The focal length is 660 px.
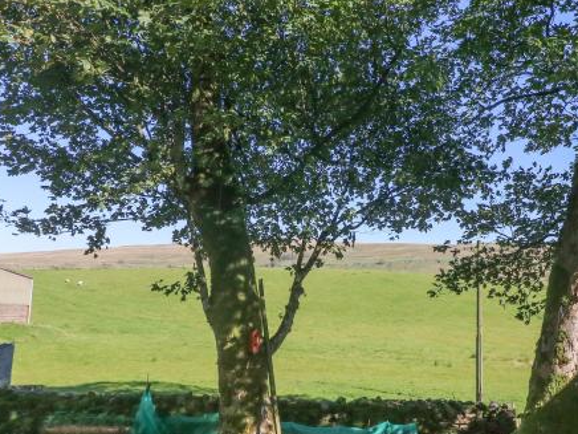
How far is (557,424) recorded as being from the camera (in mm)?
13517

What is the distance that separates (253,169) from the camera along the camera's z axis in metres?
14.5

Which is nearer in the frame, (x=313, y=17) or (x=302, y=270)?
(x=313, y=17)

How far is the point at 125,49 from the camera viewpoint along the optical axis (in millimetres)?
13779

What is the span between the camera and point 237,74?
1353cm

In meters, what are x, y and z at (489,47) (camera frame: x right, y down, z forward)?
(4.55, -3.84, 14.86)

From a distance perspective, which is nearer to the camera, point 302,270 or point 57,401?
point 302,270

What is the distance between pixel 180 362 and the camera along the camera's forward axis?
43.5 metres

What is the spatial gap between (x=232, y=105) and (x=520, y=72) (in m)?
6.60

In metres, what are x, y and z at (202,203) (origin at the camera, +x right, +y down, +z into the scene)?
(-2.00, -0.31, 15.27)

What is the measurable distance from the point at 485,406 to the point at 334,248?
6271mm

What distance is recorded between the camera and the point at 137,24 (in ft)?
43.7

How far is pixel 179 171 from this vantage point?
13899 mm

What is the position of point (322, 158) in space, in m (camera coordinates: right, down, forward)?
(0.75, -1.30, 14.73)

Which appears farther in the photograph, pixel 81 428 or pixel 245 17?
pixel 81 428

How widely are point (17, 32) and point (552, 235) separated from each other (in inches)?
577

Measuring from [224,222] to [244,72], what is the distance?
11.3 ft

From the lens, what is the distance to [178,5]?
12.1 metres

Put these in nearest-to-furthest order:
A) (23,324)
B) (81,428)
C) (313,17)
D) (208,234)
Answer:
(313,17) < (208,234) < (81,428) < (23,324)

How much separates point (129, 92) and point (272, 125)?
339 cm

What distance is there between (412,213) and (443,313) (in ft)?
197

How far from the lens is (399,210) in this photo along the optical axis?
17.0m

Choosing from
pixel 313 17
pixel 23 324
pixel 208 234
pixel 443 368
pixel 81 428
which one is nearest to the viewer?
pixel 313 17
